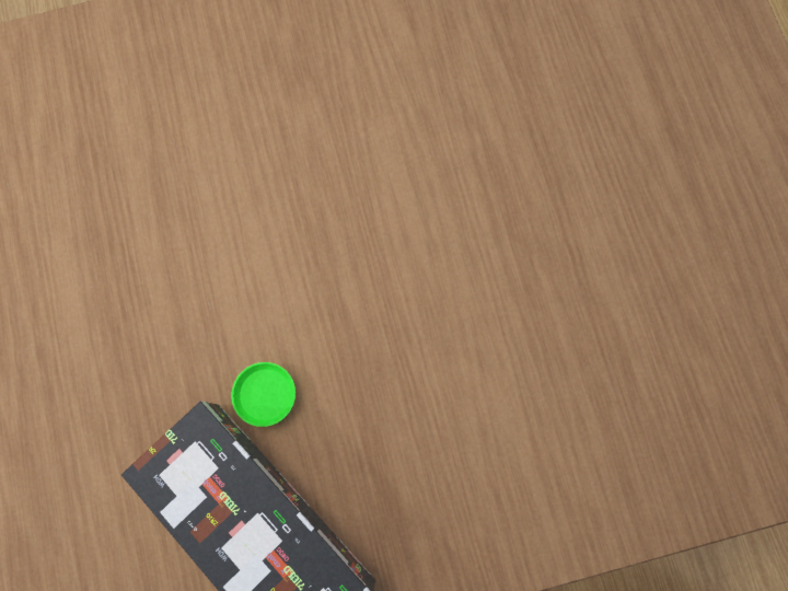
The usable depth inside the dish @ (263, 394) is 0.9 centimetres.
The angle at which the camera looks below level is 78 deg.
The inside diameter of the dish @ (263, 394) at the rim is 5.7 centimetres.
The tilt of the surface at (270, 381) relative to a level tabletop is 0 deg.
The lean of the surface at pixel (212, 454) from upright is 90 deg.
